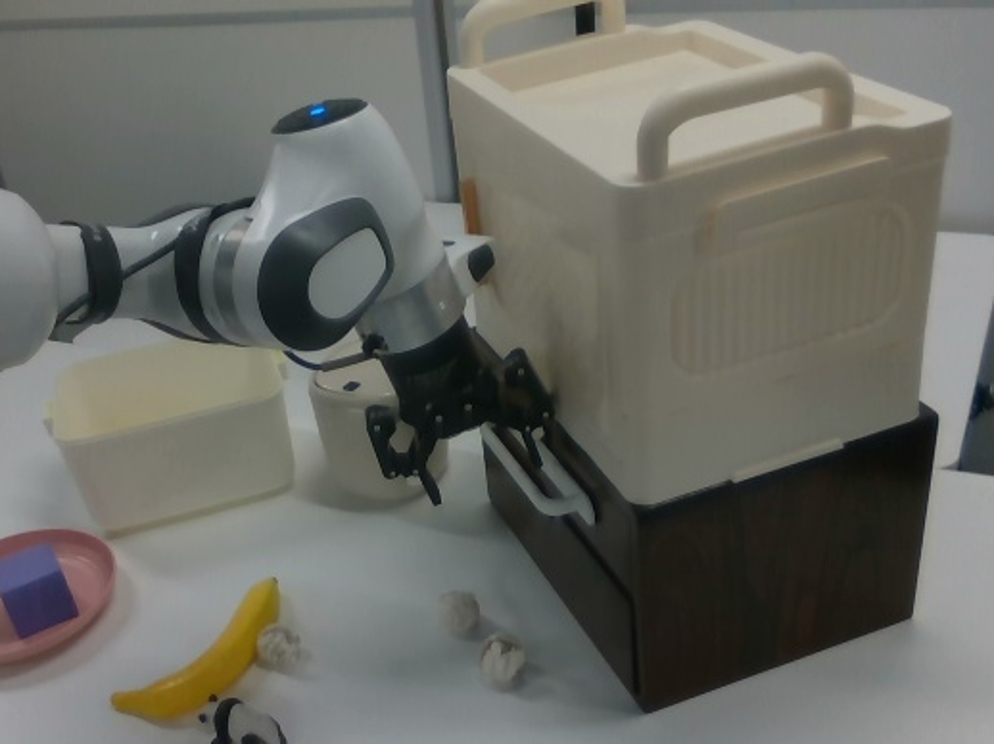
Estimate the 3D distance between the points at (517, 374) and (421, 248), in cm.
14.3
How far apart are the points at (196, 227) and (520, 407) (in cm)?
31.0
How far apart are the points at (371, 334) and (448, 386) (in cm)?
7.4
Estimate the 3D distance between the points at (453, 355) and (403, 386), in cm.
4.7
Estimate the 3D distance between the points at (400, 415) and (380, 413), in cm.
1.7
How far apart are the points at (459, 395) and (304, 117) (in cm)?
25.4
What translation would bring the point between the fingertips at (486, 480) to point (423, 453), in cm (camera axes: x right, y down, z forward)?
-5.4, -2.3, -4.3
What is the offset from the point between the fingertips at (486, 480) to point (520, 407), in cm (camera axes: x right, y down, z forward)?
2.7, -6.1, -3.0
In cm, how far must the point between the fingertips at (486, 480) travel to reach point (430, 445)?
7.3
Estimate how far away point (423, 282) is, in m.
0.84
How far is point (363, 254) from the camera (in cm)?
77.2
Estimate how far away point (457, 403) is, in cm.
93.1
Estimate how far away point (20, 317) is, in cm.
60.8
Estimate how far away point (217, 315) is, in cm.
78.4
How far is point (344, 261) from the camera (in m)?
0.76
